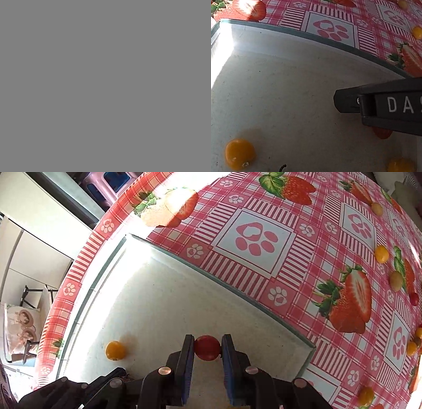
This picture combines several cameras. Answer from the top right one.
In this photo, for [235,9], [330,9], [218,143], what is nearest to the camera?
[218,143]

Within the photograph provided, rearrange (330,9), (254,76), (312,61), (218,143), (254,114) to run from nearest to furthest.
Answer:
(218,143) → (254,114) → (254,76) → (312,61) → (330,9)

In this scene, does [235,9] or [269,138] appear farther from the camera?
[235,9]

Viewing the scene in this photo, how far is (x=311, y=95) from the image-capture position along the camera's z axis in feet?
0.542

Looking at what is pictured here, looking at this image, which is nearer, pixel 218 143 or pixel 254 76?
pixel 218 143

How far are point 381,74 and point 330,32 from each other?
91 millimetres

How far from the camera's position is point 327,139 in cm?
14.5

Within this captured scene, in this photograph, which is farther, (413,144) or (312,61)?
(312,61)

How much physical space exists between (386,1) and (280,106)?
36.6 centimetres

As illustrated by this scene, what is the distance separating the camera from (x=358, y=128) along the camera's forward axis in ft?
0.519

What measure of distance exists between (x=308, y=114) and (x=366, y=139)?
0.188 ft

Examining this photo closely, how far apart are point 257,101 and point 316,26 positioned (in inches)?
5.45

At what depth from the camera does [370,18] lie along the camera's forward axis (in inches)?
11.48

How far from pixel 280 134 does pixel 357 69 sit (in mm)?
100

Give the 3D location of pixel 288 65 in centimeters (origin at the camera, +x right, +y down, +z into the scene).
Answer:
(-2.7, -2.0, 17.9)

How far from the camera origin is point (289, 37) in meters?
0.165

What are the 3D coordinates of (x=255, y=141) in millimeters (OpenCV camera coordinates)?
(-46, 41, 127)

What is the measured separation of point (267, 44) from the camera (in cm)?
17.1

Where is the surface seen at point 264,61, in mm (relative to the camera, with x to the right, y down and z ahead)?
(-49, -26, 175)

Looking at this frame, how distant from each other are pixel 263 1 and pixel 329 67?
155 mm

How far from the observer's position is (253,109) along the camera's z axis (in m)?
0.142

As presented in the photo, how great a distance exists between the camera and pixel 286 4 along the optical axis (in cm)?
25.6

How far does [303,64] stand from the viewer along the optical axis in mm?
184
